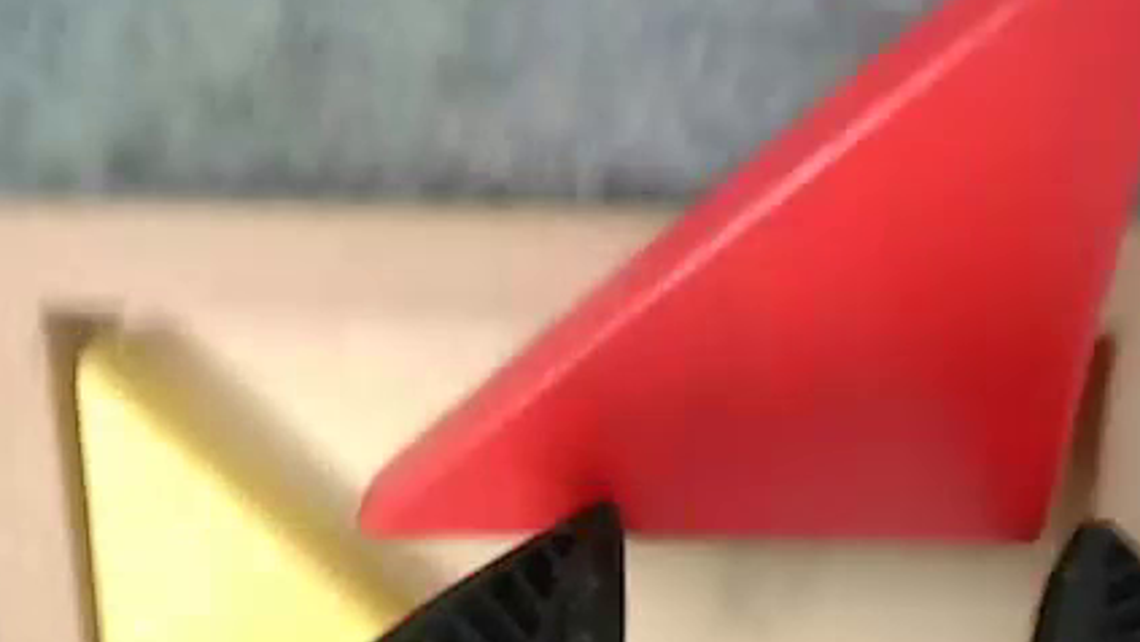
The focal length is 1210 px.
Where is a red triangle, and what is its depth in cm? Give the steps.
Location: (850, 343)
Edges: (768, 144), (1052, 483)
Span in pixels = √((1052 - 768)² + (483 - 144)²) = 442 px
Physical span ≈ 4.4 cm
Depth = focal length × physical span / span in pixels = 1210 × 4.4 / 442 = 12.0 cm
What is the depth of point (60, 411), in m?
0.12
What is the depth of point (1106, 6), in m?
0.10
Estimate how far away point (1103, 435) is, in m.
0.12
